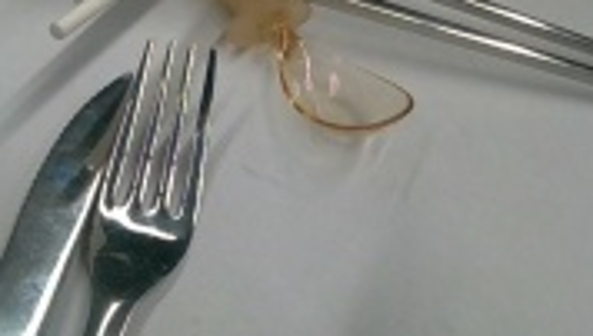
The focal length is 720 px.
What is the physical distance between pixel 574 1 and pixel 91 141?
0.556ft

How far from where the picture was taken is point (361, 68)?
20.9cm

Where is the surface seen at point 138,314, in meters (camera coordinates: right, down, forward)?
(-0.033, 0.031, 0.152)

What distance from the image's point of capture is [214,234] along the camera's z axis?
16.7 centimetres

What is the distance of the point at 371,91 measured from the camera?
0.204 metres

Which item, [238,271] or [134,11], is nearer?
[238,271]

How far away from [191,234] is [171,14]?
77 mm

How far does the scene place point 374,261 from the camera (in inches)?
6.70

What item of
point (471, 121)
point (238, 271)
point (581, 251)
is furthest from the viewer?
point (471, 121)

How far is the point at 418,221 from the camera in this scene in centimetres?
17.9

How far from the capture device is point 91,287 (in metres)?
0.152

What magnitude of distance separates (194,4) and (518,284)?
0.119 metres

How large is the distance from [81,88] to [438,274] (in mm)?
101

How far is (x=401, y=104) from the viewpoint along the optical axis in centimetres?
20.3

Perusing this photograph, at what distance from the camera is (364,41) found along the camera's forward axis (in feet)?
0.712

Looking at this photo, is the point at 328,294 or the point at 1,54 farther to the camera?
the point at 1,54

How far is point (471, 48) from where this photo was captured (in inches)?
8.55

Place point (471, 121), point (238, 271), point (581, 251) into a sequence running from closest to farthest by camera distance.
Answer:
point (238, 271), point (581, 251), point (471, 121)

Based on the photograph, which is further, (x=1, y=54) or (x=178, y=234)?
(x=1, y=54)

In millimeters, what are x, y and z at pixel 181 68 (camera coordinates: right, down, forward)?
(-32, -28, 197)

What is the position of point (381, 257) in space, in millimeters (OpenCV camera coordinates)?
(19, 21, 171)

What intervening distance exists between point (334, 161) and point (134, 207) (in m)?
0.053

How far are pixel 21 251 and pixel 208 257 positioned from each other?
0.041 m
